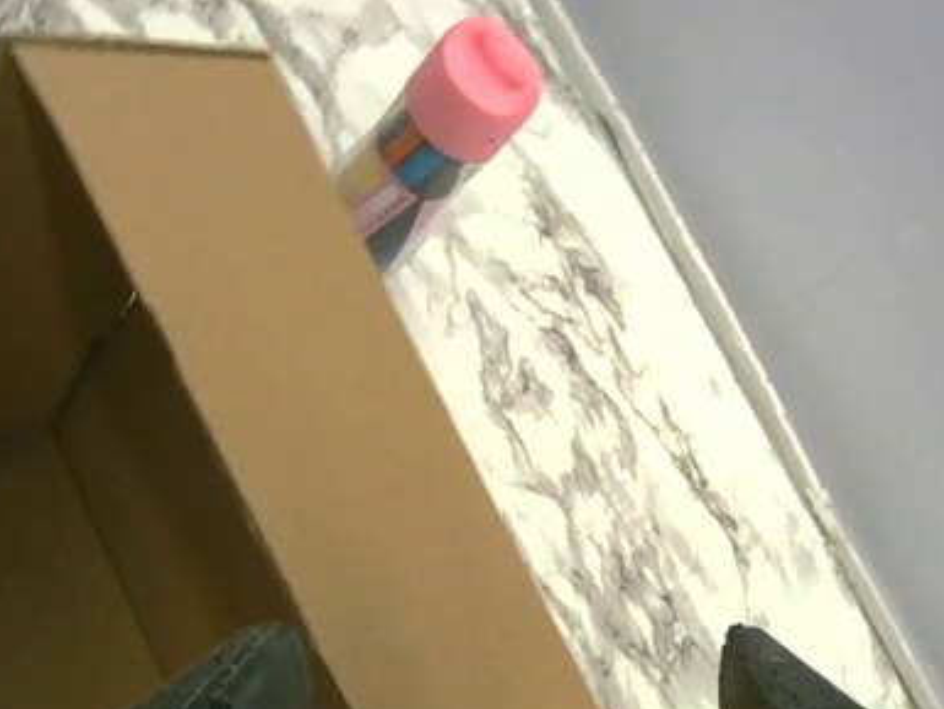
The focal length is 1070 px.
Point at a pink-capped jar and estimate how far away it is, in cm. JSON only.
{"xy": [459, 114], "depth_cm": 38.3}
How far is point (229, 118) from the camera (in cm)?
22.3
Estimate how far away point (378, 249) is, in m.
0.443
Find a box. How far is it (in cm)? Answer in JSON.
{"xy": [163, 469], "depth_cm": 32.1}
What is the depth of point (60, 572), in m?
0.348
